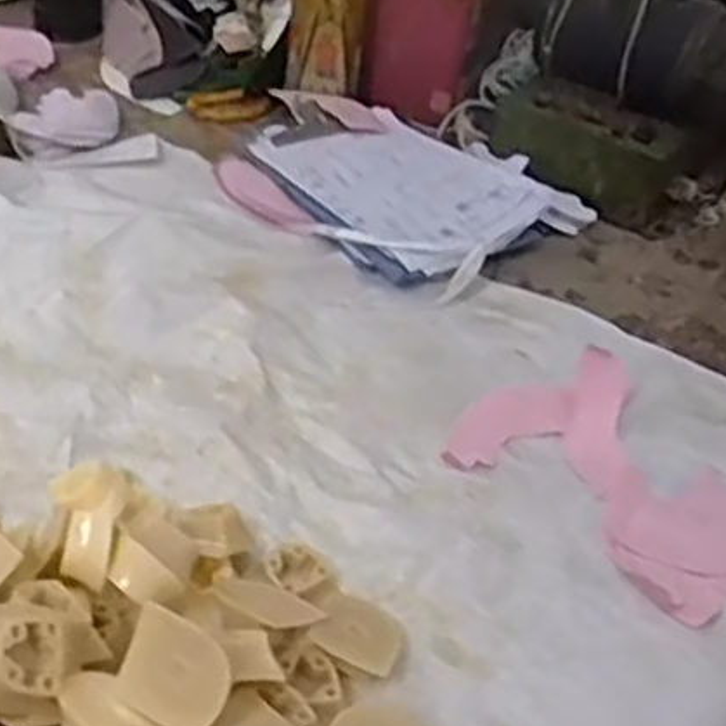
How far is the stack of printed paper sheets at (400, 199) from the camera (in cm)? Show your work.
Edge pixels: (263, 131), (575, 234)
Physical span ≈ 26.4 cm
Span in pixels = sqrt((575 - 263)^2 + (234 - 131)^2) = 329 px
Focal length ≈ 1100 px
Depth = focal length * physical span / span in pixels = 1100 * 26.4 / 329 = 88.3 cm
